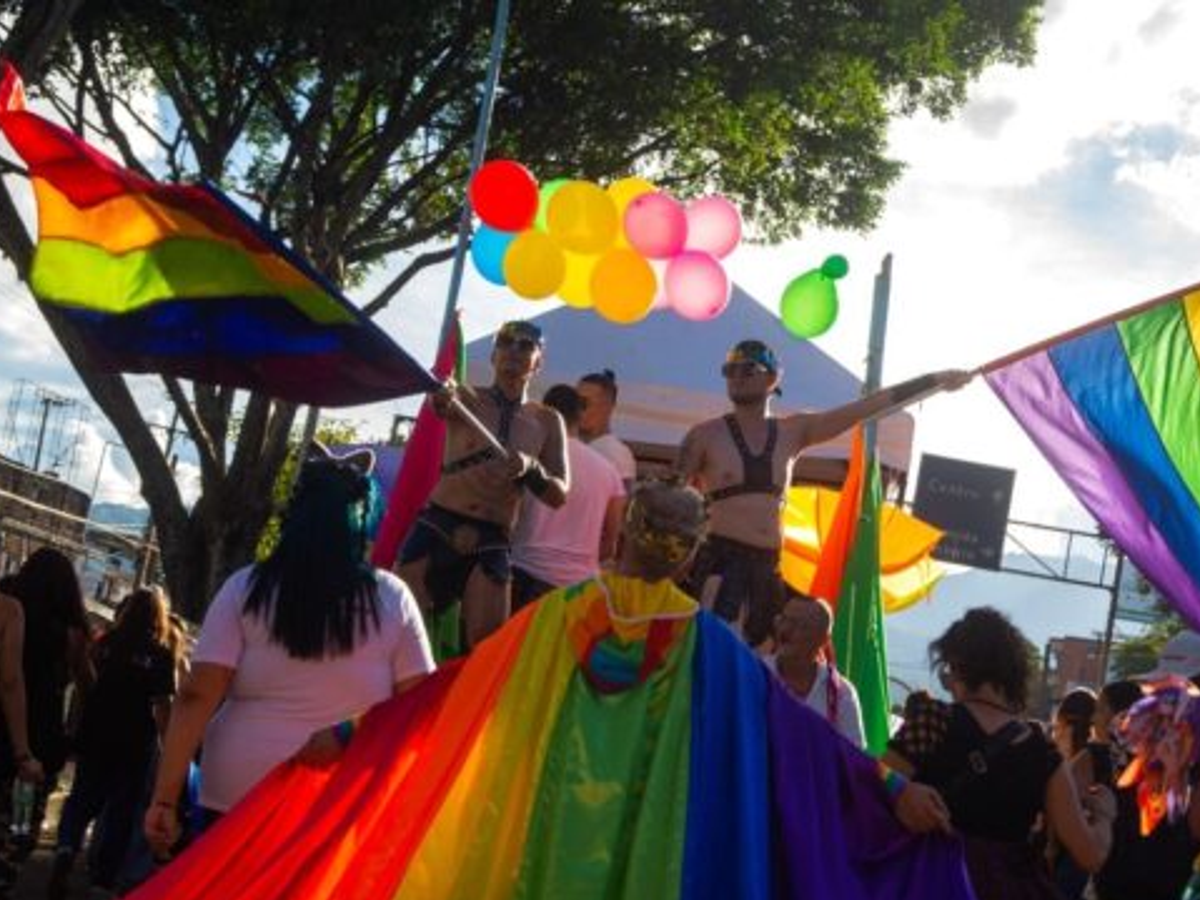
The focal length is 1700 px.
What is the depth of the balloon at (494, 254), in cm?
938.3
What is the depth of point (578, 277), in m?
9.023
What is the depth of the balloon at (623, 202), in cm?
924.2
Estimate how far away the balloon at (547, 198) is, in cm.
894.5
